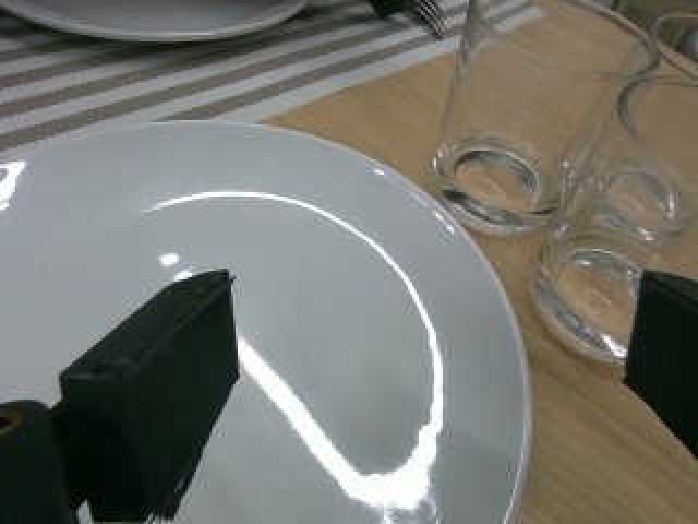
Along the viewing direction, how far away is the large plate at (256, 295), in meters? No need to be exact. 0.18 meters
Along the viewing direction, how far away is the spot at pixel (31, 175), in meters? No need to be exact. 0.18 meters
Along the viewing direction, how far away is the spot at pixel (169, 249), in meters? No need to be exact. 0.19 meters
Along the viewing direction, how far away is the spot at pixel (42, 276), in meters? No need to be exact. 0.17 meters
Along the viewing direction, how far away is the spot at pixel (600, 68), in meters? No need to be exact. 0.20 meters
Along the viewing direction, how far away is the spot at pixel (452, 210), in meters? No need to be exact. 0.22 meters
